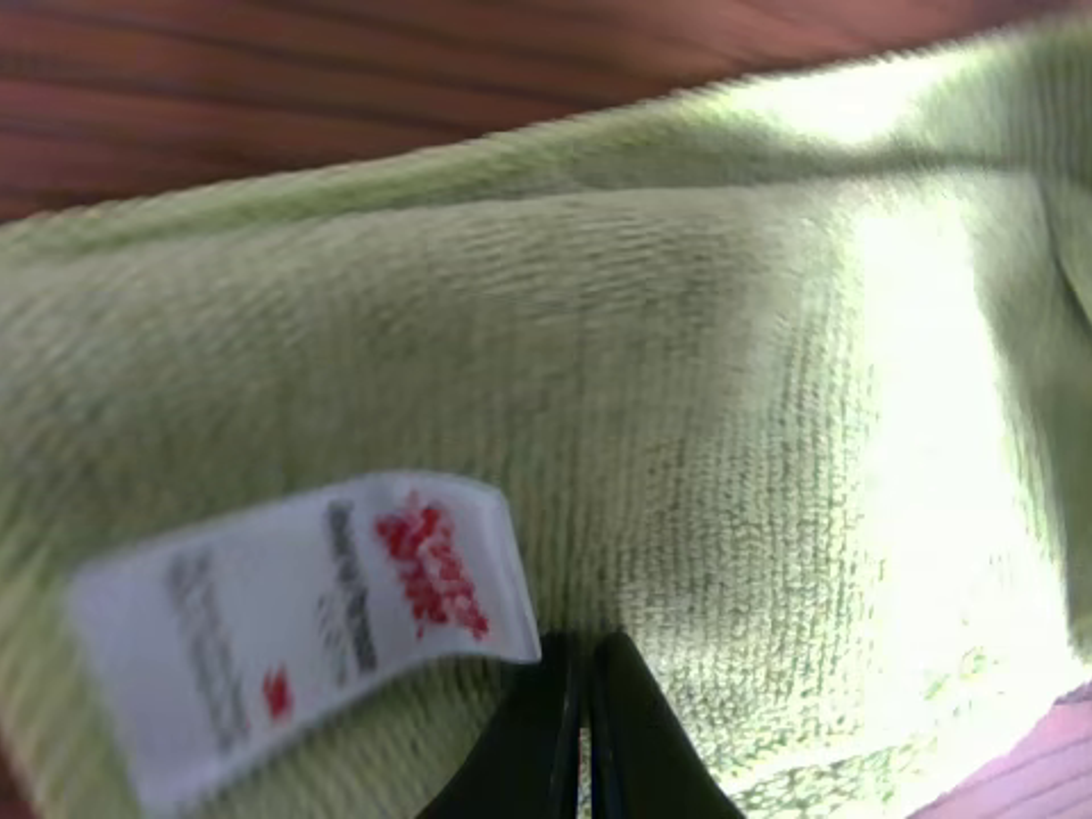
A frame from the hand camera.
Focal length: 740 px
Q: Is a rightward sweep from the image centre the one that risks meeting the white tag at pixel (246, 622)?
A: No
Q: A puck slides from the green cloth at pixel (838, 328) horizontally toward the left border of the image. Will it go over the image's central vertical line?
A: Yes
